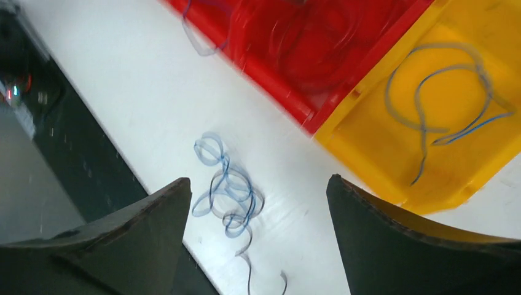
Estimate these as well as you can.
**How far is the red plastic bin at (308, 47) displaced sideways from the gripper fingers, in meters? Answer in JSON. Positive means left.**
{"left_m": -0.059}

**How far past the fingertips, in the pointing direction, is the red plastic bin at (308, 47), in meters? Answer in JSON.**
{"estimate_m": 0.198}

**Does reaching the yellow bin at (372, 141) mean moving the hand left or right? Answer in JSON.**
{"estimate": "right"}

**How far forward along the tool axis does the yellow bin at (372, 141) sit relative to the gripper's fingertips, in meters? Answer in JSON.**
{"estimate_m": 0.106}

